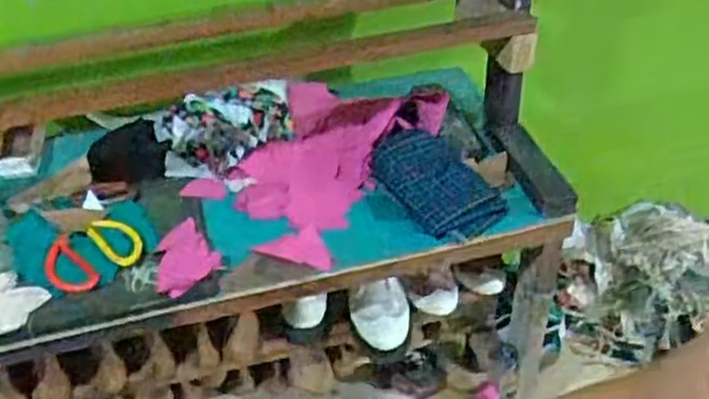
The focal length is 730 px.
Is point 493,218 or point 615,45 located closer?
point 493,218

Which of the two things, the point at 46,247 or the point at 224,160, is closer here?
the point at 46,247

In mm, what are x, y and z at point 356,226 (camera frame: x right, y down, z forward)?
(2, 38, 1061)

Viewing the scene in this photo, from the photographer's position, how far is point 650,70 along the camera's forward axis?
1.790m

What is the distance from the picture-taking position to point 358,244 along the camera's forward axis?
40.81 inches

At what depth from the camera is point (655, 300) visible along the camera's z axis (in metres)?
1.711

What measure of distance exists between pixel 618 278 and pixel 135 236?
118.0 centimetres

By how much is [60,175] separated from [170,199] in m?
0.241

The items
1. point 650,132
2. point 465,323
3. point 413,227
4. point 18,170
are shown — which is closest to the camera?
point 413,227

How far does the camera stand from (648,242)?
5.940 feet

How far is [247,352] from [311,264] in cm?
25.5

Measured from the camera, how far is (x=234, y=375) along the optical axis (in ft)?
4.056

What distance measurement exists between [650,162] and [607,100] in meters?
0.267

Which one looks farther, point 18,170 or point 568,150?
point 568,150

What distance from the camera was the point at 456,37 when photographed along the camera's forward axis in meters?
0.975

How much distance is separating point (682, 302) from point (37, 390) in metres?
1.368

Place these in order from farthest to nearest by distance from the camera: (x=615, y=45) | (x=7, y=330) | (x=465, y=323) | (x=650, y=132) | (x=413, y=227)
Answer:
(x=650, y=132), (x=615, y=45), (x=465, y=323), (x=413, y=227), (x=7, y=330)

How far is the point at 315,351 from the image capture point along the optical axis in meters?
1.232

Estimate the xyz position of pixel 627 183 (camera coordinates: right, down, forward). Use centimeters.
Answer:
(69.8, -4.3, 189.9)

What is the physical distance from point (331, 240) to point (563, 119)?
2.909ft

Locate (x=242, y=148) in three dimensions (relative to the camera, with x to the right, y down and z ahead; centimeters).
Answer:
(-17.6, -8.0, 114.4)

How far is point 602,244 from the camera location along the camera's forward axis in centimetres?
182.5

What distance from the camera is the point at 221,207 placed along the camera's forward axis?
1094mm
